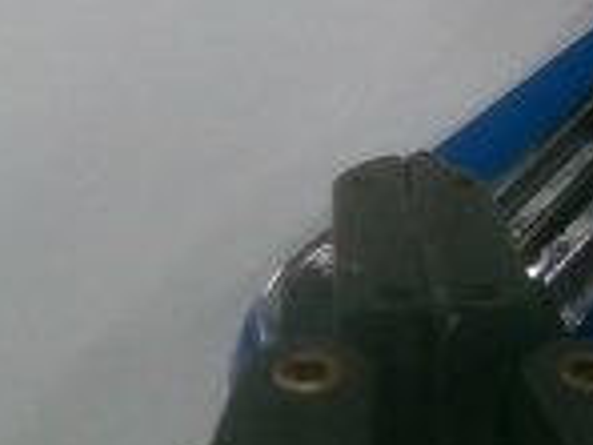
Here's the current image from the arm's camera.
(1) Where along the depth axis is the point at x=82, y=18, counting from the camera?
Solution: 19.3 centimeters.
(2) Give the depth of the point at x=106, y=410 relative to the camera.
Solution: 13.6 centimeters.
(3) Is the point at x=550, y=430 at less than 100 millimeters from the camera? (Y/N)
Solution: Y.
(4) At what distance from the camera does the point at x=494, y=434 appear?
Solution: 8.1 centimeters.
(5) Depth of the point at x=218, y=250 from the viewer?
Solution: 15.4 centimeters.
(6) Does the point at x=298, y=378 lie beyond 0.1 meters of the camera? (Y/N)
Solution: N.
